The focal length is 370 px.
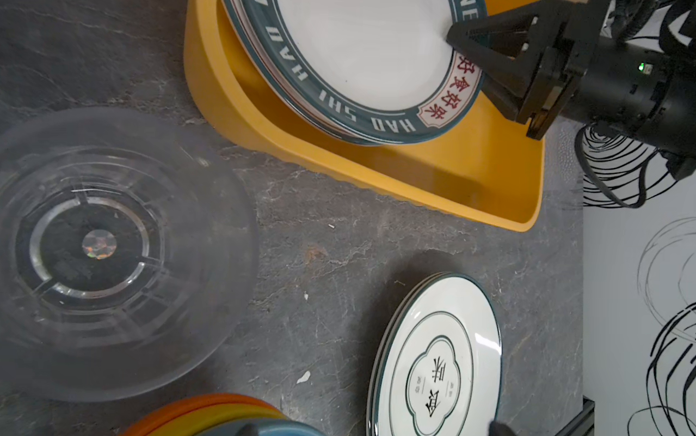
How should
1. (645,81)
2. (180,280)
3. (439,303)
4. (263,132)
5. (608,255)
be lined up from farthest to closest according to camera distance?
(608,255)
(439,303)
(645,81)
(180,280)
(263,132)

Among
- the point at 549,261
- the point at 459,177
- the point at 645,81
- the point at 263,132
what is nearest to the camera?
the point at 263,132

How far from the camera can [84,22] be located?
0.626 ft

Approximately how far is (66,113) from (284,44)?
0.113m

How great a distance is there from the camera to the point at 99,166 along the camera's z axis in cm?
19.1

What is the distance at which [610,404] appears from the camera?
0.661 metres

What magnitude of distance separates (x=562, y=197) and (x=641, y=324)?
0.280 m

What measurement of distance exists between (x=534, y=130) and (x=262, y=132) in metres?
0.251

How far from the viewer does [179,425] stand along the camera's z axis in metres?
0.150

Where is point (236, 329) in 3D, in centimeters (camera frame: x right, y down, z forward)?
(-6.9, 6.6, 23.2)

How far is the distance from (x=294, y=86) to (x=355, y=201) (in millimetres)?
108

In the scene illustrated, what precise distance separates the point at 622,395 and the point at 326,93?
0.783 meters

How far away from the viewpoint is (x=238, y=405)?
6.67 inches

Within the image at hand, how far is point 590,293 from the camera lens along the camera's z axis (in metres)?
0.697

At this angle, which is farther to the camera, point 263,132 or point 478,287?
point 478,287

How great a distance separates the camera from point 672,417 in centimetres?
59.1

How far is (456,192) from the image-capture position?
1.272 ft

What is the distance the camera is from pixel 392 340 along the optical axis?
0.281m

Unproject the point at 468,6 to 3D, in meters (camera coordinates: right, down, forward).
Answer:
(0.102, -0.165, 0.304)

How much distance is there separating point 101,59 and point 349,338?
0.744ft

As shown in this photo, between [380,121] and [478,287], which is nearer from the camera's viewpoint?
[380,121]

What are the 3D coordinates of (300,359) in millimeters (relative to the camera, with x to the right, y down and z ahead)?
(-33, 95, 261)
